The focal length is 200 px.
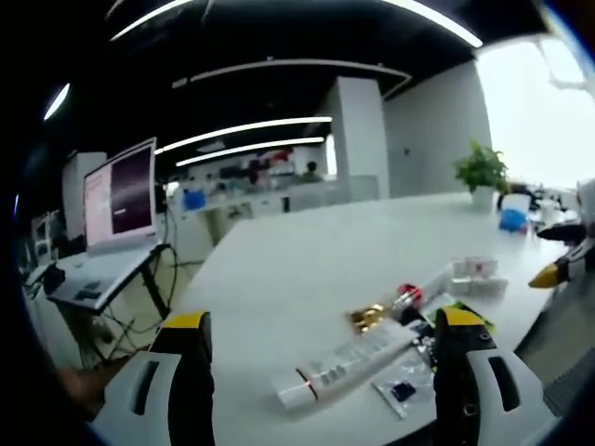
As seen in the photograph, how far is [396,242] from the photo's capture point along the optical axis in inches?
21.76

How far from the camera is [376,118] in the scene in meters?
2.54

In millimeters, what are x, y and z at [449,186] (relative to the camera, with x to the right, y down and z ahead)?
(1843, -596, 2253)

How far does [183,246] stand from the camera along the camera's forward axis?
2252mm

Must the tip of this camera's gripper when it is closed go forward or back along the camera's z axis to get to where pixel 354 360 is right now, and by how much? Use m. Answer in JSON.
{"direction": "forward", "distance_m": 0.055}

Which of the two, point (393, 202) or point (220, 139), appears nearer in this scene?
point (393, 202)

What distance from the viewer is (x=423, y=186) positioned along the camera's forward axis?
8.988ft

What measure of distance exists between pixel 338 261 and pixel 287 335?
10.16 inches

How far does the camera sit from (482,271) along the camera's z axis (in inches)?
11.81

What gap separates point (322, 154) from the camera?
4647 mm

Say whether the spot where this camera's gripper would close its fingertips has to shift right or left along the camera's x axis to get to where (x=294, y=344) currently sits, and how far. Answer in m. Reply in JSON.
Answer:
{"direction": "left", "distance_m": 0.029}

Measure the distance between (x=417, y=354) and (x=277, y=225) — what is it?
31.99 inches

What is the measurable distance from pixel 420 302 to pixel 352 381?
16.5 centimetres

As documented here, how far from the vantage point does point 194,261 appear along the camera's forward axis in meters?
2.33

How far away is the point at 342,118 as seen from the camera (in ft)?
8.25

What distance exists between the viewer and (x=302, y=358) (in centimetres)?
21.5

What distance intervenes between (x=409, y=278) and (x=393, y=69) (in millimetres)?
3195

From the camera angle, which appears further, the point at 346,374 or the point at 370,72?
the point at 370,72

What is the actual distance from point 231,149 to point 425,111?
440.0cm

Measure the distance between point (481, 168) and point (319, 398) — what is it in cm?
113.6

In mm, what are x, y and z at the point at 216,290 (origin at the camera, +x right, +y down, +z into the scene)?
(-229, 139, 391)

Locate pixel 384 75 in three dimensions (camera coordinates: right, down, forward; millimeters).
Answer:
(1056, -2402, 2262)

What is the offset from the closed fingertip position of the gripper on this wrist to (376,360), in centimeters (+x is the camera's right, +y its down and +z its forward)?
(7.0, 9.8, 5.5)

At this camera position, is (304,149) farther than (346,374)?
Yes

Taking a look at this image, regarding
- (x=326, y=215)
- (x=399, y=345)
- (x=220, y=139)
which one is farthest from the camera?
(x=220, y=139)

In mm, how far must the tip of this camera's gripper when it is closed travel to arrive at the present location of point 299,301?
232

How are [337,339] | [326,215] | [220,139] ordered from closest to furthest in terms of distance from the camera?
[337,339] < [326,215] < [220,139]
